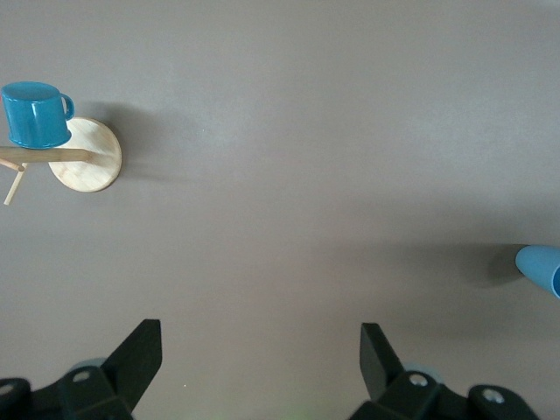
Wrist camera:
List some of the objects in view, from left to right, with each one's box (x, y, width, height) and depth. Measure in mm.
- wooden mug rack: [0, 117, 122, 88], 598 mm
- blue cup: [1, 81, 73, 68], 447 mm
- blue cup: [515, 245, 45, 53], 559 mm

